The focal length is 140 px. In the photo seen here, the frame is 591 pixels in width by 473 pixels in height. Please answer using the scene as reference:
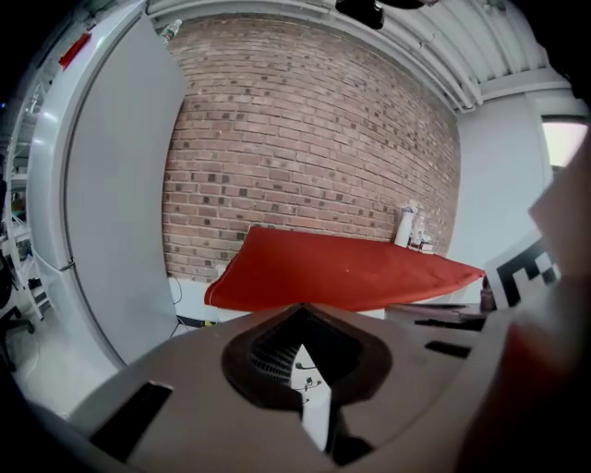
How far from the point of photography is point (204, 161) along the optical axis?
614 mm

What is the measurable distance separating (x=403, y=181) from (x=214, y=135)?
126.7 cm

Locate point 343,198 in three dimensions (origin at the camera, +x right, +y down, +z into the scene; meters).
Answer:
(0.279, -0.218, 0.800)

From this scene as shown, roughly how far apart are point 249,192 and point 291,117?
0.481m

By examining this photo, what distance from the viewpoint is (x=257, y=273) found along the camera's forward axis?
23.3 centimetres

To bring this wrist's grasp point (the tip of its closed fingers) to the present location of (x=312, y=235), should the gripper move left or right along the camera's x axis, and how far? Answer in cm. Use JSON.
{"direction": "right", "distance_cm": 7.7}

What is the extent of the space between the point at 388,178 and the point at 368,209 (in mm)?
274

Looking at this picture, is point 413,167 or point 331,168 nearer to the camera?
point 331,168

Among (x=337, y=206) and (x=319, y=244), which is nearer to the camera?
(x=319, y=244)

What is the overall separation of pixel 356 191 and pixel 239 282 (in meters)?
0.837

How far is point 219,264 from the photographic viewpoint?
0.752 m

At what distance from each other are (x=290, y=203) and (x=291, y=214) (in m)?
0.061

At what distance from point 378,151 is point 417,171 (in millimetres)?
457

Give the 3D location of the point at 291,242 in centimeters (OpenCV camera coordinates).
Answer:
(-1.8, 2.9, 51.3)

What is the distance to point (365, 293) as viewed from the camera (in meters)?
0.214

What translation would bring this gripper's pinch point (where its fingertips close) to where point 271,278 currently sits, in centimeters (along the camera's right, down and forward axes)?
(-5.1, 2.1, 11.7)

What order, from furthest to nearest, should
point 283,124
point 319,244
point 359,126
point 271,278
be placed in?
point 359,126 > point 283,124 > point 319,244 > point 271,278

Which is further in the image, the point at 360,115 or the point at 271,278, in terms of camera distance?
the point at 360,115

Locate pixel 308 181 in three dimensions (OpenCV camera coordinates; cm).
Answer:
(6.9, -29.3, 74.2)

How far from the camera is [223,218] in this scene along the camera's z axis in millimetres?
703

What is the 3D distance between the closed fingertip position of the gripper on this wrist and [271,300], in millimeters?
78

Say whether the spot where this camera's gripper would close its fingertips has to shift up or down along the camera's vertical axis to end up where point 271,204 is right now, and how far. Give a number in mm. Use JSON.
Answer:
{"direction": "up", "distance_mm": 214}

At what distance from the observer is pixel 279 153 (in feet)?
2.228

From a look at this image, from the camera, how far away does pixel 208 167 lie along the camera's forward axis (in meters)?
0.626

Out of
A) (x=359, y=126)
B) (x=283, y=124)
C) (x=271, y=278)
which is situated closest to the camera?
(x=271, y=278)

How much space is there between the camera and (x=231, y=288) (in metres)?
0.173

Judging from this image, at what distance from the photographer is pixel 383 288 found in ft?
0.771
